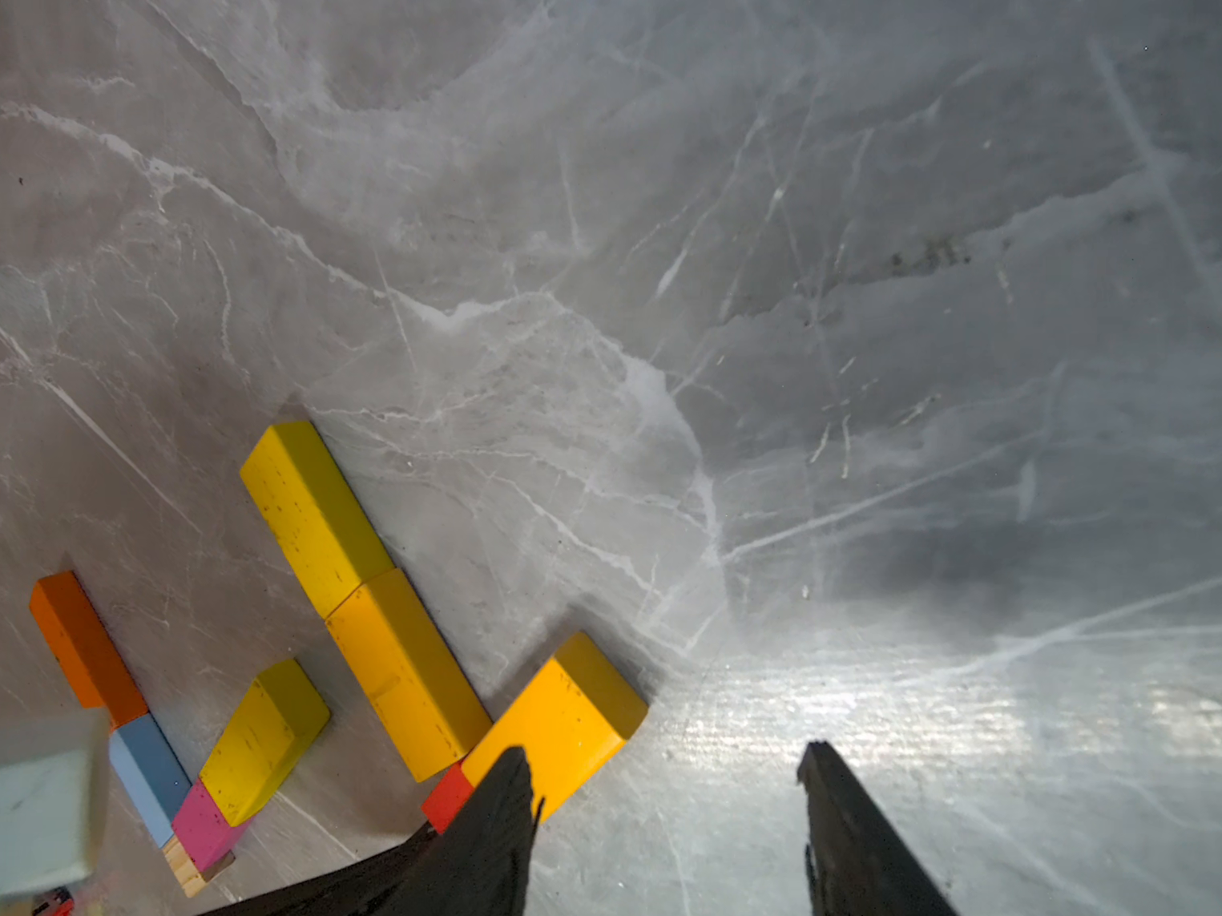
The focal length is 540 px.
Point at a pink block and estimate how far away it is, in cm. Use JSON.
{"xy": [203, 829], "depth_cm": 26.4}
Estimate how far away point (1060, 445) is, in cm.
10.1
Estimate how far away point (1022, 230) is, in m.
0.10
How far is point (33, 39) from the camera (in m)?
0.22
